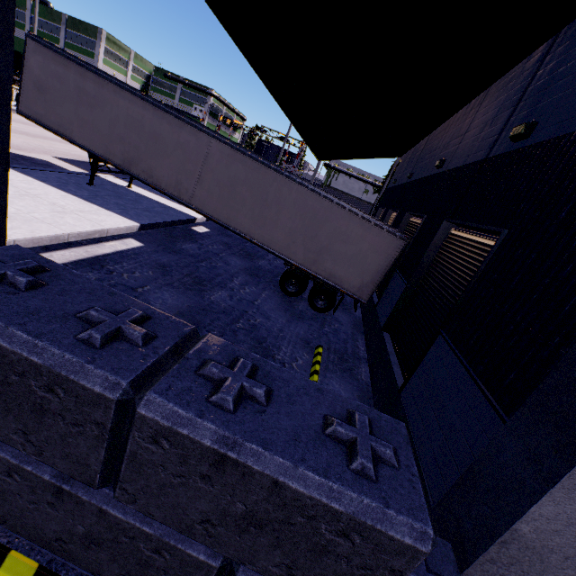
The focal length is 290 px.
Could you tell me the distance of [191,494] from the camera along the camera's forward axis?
185 centimetres

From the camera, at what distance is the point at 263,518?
1.79 m

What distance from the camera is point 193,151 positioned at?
404 inches

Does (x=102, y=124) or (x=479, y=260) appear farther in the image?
(x=102, y=124)

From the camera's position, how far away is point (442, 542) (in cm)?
272

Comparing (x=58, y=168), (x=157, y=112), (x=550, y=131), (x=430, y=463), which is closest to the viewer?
(x=430, y=463)

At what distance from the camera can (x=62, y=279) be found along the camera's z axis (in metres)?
2.47

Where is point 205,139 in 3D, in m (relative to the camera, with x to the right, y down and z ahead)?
(-2.88, -5.21, 10.07)

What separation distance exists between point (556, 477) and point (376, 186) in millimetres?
70341

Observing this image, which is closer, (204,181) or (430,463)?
(430,463)

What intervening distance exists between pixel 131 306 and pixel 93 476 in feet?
4.09

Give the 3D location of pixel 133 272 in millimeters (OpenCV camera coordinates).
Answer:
(-4221, -431, 7875)

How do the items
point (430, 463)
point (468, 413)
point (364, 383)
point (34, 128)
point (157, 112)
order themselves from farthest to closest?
point (34, 128) > point (157, 112) > point (364, 383) > point (430, 463) > point (468, 413)

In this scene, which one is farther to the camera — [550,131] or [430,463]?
[550,131]

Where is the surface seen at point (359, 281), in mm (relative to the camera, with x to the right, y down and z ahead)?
(2601, -245, 10469)

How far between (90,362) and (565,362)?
12.5ft

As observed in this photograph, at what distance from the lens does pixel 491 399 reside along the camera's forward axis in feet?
11.2

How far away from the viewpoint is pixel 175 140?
10.3 m

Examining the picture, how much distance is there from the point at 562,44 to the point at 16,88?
6271cm

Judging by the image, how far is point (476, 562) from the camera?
2.59 metres

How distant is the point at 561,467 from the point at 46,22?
303 ft

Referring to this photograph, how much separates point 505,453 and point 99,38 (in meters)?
82.9

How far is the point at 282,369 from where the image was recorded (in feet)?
8.18
